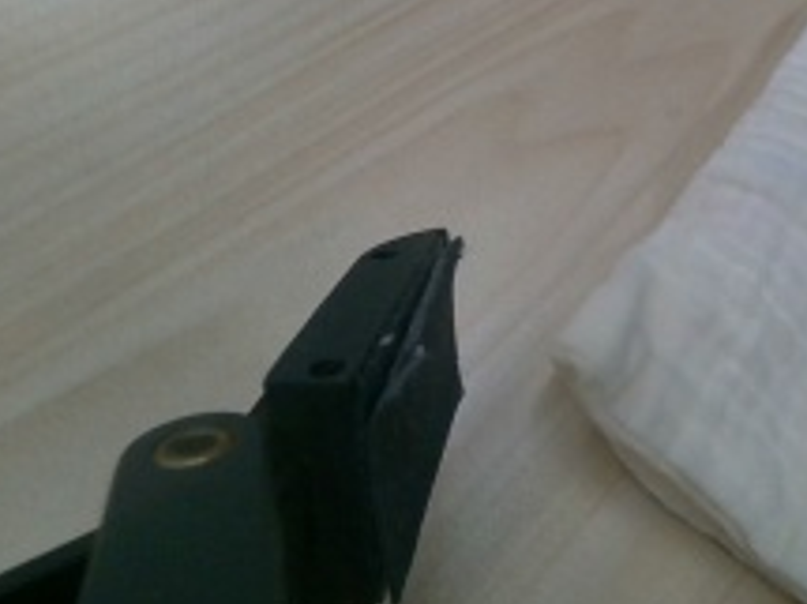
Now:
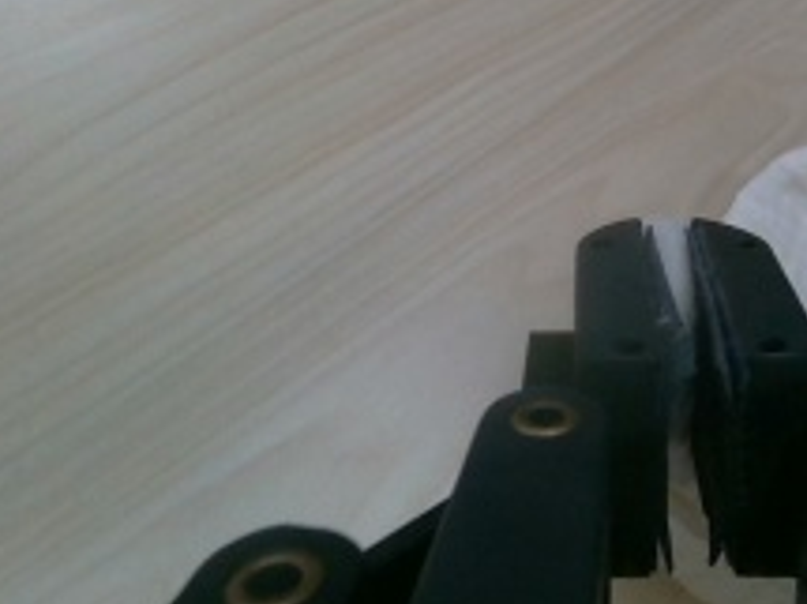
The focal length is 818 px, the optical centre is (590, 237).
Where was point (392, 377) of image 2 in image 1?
[320, 260]
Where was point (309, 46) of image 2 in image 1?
out of view
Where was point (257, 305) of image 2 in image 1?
[130, 161]
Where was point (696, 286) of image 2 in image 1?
on the gripper
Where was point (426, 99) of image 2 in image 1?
out of view
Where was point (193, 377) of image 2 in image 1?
[25, 255]
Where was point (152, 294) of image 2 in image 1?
out of view
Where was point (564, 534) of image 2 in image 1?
on the gripper
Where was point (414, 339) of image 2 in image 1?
[356, 210]
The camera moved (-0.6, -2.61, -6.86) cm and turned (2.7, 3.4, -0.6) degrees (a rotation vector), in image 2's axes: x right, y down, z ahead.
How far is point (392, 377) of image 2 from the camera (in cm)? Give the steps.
In image 1: (320, 260)
Lens distortion: small
Corrected for the turn = (320, 260) rotated by (-2.7, -3.4, 0.6) degrees = (264, 296)
Parallax in x = 264 − 392 = -128 px
Pixels from centre = 264 − 590 = -326 px
Depth = (focal length × move right − pixels from centre × move ahead) ÷ parallax = (818 × (-0.6) − (-326) × (-6.86)) ÷ (-128) = (-490.8 − 2236.36) ÷ (-128) = -2727.16 ÷ (-128) = 21.3 cm
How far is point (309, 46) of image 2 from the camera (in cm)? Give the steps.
In image 1: out of view, so can't triangulate
Depth ≈ 26.5 cm
